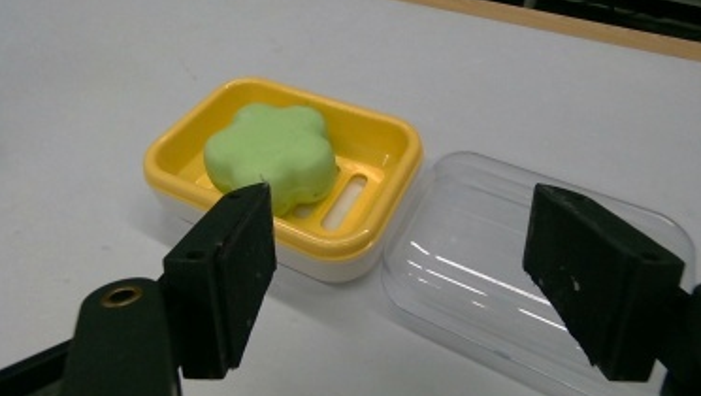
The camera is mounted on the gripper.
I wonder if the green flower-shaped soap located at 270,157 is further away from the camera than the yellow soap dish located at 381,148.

No.

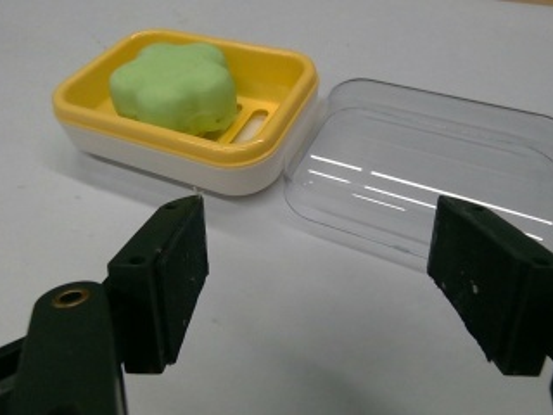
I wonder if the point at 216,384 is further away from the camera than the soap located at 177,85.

No.

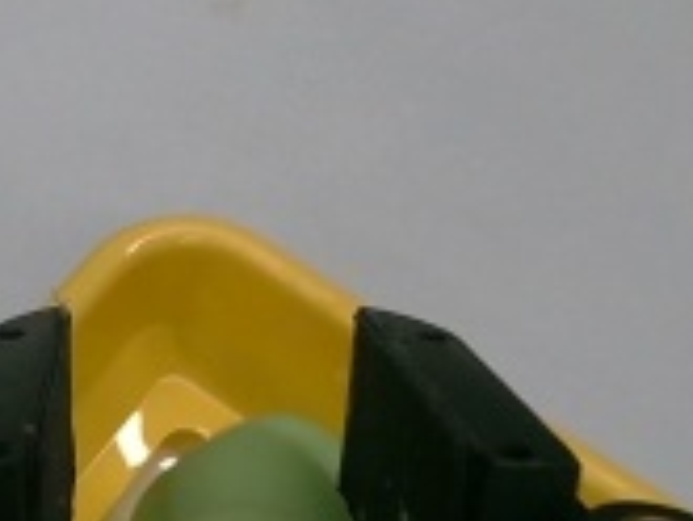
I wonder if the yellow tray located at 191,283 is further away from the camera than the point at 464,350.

Yes.

